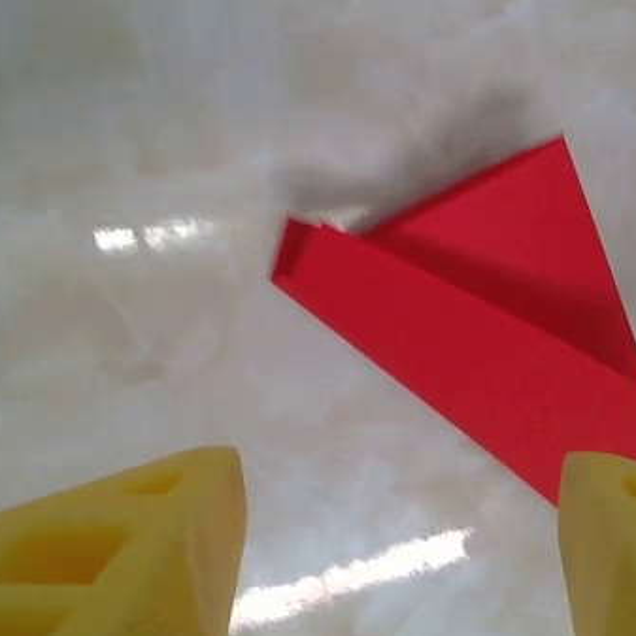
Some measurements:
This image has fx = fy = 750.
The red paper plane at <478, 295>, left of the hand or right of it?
Right

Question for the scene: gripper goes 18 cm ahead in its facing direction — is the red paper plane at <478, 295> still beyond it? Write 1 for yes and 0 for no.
0

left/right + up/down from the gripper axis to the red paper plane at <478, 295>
1.8 cm to the right, 2.5 cm down

